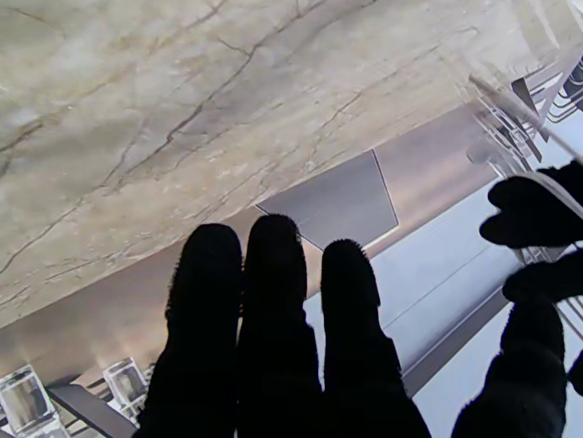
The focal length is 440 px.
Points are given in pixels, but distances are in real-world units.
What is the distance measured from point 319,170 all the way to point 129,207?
26.3 centimetres

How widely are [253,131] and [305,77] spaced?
6.7 centimetres

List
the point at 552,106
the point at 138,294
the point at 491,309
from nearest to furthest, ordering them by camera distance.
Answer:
the point at 138,294, the point at 491,309, the point at 552,106

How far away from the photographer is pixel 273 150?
0.436 meters

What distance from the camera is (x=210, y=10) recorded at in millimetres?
235

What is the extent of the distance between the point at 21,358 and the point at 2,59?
368 millimetres

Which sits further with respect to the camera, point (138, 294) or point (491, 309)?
point (491, 309)

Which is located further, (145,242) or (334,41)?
(145,242)

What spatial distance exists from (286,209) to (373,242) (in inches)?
5.24

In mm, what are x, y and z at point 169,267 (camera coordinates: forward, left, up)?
(528, 133, -53)

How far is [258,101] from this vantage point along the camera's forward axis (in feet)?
1.113

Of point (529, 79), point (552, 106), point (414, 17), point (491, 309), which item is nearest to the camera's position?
point (414, 17)

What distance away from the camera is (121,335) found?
504 millimetres

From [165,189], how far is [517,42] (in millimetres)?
500

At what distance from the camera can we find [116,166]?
319mm

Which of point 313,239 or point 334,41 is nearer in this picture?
point 334,41

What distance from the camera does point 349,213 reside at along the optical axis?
0.624 meters

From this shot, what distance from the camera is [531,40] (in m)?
0.584

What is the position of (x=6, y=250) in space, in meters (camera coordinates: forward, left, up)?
(0.342, 0.194, -0.020)

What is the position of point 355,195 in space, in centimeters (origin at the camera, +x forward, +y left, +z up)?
(63.6, -9.6, 3.5)

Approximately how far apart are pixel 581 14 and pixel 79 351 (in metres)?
0.819

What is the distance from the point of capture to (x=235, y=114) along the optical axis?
0.338 m

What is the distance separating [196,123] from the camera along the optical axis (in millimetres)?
323
